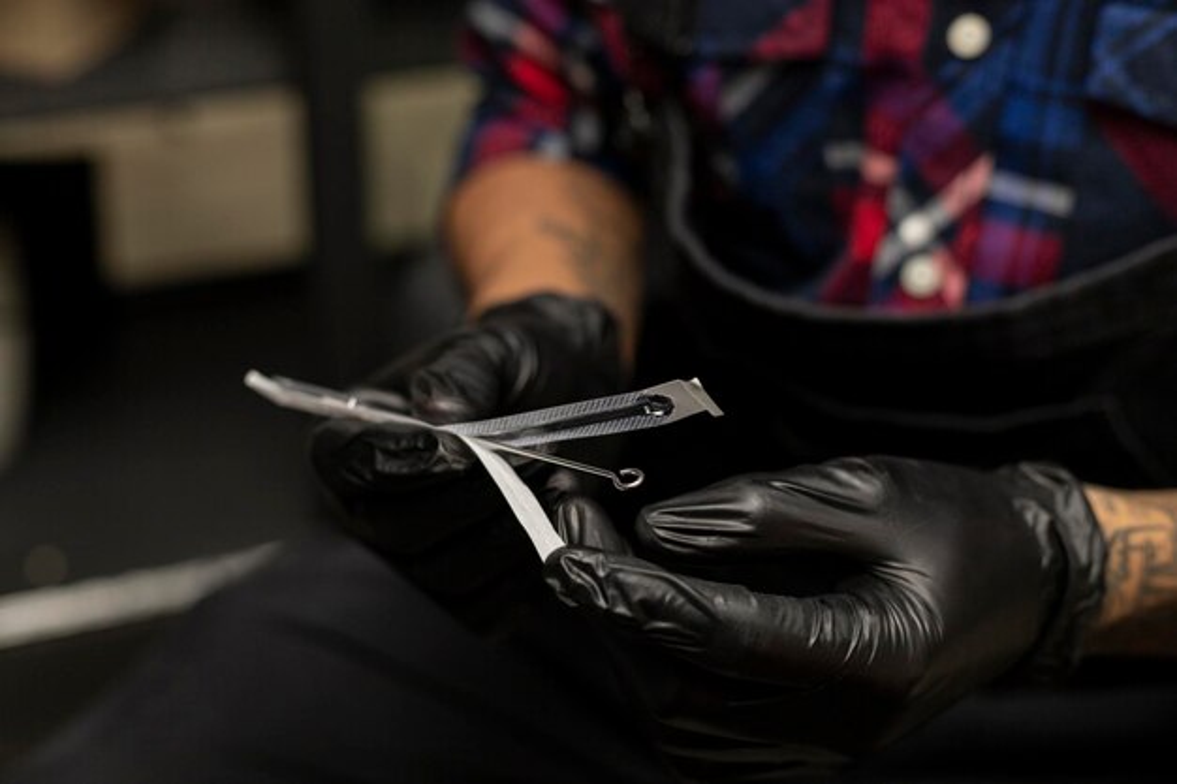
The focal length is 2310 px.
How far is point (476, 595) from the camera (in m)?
0.818
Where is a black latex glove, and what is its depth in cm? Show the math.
Pixel: (439, 472)
Opposite edges: (382, 551), (570, 299)
Span in pixels = √((570 − 382)² + (551 − 299)²) = 314 px
Physical span ≈ 11.1 cm
Distance from the camera = focal length × physical span ÷ span in pixels = 2310 × 11.1 ÷ 314 = 81.7 cm
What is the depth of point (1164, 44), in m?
0.853
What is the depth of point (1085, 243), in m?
0.874
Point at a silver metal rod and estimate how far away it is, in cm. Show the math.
Pixel: (583, 467)
Opposite edges: (467, 437), (642, 482)
Span in pixels = √((642 − 467)² + (482 − 437)²) = 181 px
Physical span ≈ 5.7 cm
Distance from the camera = focal length × physical span ÷ span in pixels = 2310 × 5.7 ÷ 181 = 72.7 cm
